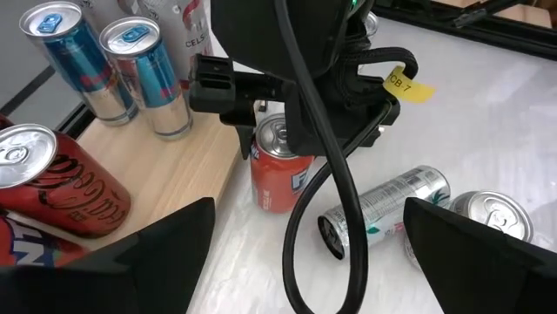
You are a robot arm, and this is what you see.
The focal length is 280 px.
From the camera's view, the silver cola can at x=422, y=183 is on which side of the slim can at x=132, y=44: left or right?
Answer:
right
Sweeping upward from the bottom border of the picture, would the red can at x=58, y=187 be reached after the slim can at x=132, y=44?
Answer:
no
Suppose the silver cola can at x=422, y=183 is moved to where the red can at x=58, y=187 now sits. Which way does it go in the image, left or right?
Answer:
left
